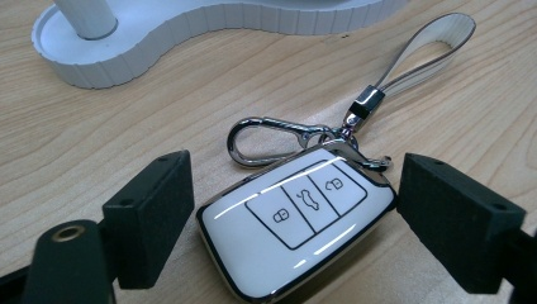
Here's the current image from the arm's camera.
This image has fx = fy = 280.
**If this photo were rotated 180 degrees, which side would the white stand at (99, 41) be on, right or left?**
Right

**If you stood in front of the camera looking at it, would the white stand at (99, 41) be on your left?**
No

